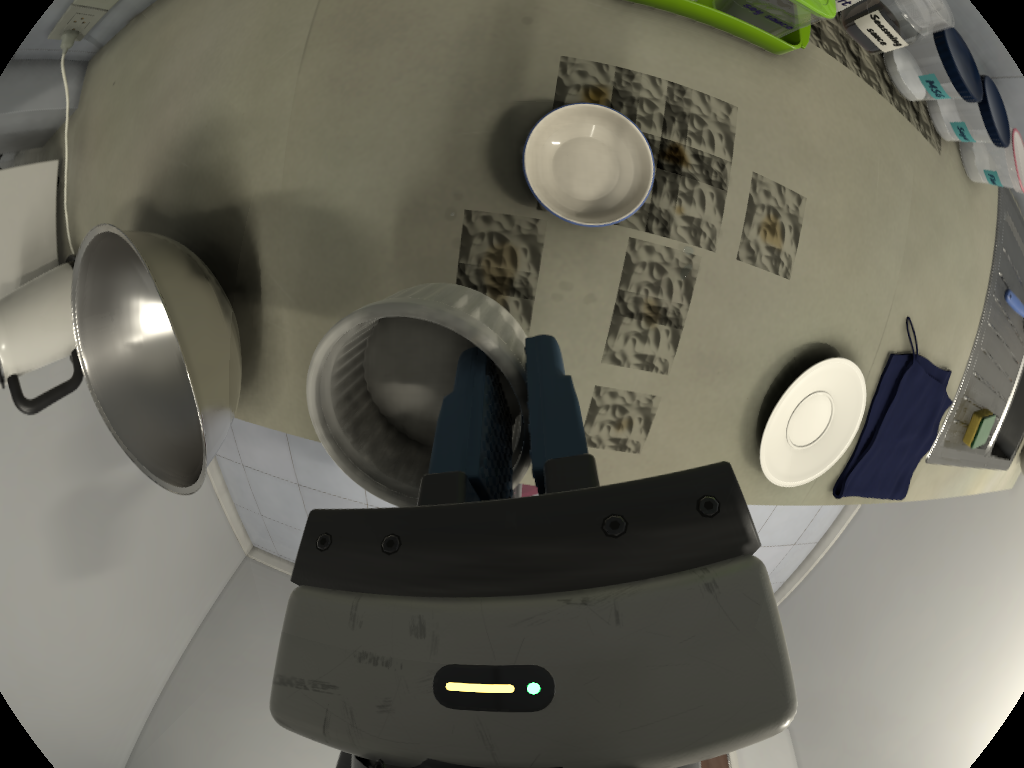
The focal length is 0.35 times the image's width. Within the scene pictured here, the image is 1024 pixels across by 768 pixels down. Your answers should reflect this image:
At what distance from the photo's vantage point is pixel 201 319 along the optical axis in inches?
7.51

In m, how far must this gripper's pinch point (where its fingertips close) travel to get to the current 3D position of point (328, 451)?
0.083

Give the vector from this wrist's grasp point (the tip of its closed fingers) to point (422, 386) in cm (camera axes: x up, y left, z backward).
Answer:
(-0.2, 4.3, -2.9)

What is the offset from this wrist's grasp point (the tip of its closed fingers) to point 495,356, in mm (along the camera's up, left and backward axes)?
(7, 7, 25)

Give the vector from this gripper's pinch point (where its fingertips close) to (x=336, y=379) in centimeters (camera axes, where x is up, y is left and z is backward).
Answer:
(0.1, 7.3, -0.3)

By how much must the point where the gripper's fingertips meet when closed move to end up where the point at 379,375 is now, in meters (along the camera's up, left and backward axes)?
(0.003, 0.064, -0.029)

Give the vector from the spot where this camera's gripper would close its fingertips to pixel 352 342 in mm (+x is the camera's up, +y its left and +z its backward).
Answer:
(16, 66, -3)

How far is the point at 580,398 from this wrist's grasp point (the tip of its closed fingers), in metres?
0.172

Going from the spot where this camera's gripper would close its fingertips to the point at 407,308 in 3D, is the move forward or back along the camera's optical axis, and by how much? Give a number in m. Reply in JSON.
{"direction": "back", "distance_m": 0.028}

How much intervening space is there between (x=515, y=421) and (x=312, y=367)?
88 millimetres

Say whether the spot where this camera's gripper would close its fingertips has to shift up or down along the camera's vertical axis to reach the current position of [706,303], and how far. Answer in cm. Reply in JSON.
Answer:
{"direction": "up", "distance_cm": 6.2}

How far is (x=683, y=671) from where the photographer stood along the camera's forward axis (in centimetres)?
3.6

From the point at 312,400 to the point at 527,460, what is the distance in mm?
85

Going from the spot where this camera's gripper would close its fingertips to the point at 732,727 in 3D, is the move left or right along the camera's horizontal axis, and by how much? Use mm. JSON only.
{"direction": "right", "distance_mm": 29}

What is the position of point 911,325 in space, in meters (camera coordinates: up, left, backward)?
(0.066, -0.449, -0.219)

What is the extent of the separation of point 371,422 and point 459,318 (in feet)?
0.280

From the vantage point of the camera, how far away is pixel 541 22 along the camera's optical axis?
168mm

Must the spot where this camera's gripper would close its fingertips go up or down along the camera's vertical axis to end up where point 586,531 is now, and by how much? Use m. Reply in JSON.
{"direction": "down", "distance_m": 0.027}

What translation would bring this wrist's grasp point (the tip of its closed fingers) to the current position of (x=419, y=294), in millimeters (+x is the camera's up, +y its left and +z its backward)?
(31, 35, 10)

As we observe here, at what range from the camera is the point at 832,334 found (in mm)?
245
